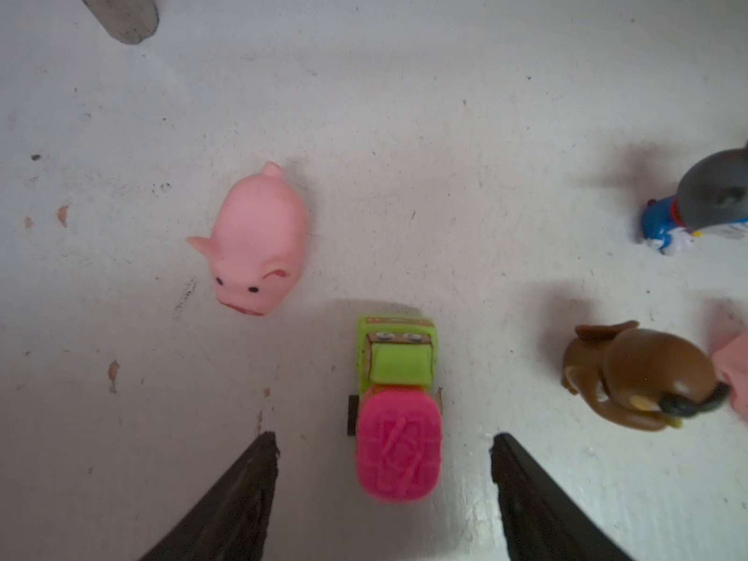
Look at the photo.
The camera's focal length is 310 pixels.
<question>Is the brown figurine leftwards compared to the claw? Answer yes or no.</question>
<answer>no</answer>
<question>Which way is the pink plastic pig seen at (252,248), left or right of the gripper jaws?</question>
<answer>left</answer>
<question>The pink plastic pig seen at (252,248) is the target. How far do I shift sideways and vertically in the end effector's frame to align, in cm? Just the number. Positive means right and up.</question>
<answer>-4.3, 4.9</answer>
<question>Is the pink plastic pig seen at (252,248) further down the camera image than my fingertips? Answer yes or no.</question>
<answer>no</answer>
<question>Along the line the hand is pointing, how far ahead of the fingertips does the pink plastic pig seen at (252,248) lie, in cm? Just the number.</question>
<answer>3.3</answer>
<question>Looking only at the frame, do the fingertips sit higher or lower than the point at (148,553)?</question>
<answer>higher</answer>
